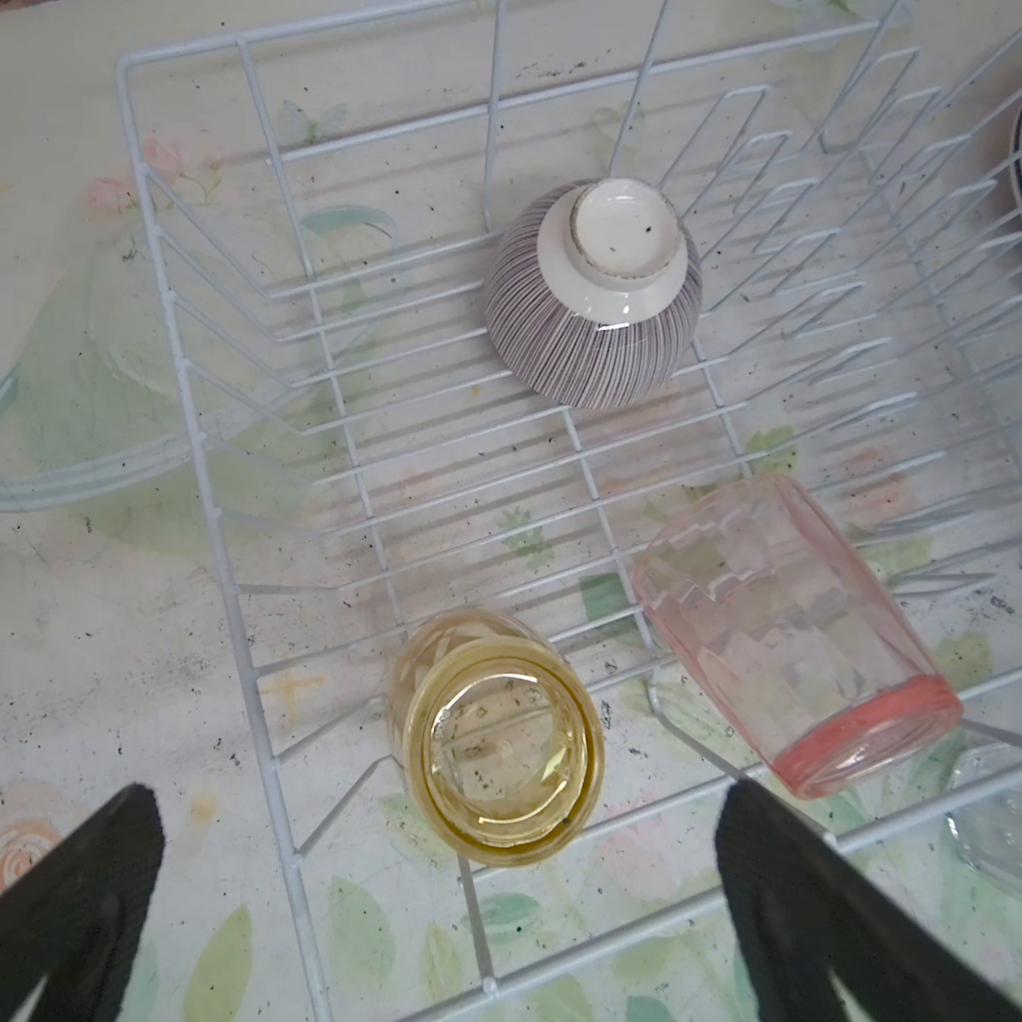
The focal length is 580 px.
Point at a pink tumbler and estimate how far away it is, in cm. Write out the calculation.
Position in the image: (773, 612)
Edges: (711, 699), (875, 577)
Span in the image = sqrt((875 - 711)^2 + (699 - 577)^2) = 204 px
Real span ≈ 7.2 cm
Depth = focal length * real span / span in the image = 580 * 7.2 / 204 = 20.5 cm
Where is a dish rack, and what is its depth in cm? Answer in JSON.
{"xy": [1013, 445], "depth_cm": 33.0}
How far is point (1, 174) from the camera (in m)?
0.342
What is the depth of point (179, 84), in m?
0.360
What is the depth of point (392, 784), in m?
0.280
